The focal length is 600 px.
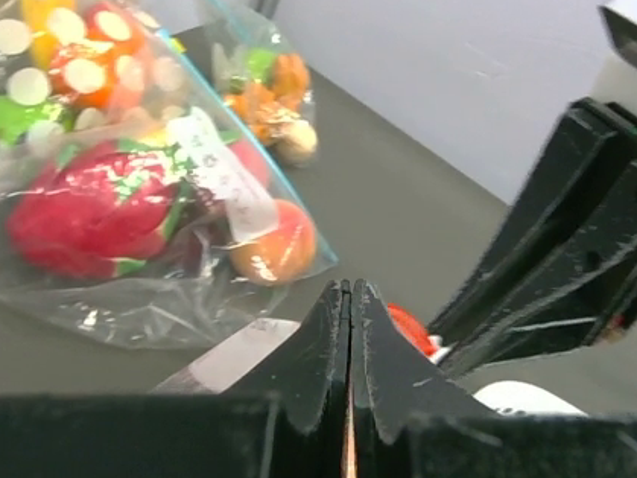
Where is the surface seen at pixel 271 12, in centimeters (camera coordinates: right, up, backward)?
(-7.1, 34.3, -89.3)

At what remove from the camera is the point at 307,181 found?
0.661m

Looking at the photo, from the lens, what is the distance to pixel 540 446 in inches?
1.27

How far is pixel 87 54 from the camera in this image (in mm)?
464

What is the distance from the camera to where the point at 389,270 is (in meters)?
0.617

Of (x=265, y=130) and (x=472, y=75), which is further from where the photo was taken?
(x=472, y=75)

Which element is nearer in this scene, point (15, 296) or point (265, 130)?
point (15, 296)

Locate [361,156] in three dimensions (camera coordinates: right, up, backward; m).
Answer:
(0.054, 0.104, -0.740)

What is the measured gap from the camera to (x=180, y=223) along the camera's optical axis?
453mm

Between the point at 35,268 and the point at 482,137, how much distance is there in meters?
0.620

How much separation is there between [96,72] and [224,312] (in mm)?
212

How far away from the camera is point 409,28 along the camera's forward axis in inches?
31.95

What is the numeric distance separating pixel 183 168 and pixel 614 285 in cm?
30.2

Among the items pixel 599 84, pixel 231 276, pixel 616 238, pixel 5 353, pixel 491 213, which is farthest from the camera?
pixel 491 213

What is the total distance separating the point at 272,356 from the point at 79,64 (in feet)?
1.414

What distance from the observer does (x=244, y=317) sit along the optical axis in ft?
1.550

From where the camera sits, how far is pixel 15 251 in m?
0.410

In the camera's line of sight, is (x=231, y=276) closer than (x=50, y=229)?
No

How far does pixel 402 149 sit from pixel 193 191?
421 millimetres

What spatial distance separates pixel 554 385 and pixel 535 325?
0.396 metres

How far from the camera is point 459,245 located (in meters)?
0.696

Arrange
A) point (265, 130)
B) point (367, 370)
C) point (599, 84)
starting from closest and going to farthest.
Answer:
1. point (367, 370)
2. point (599, 84)
3. point (265, 130)

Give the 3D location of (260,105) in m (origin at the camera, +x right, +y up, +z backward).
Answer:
(-0.060, 0.138, -0.616)
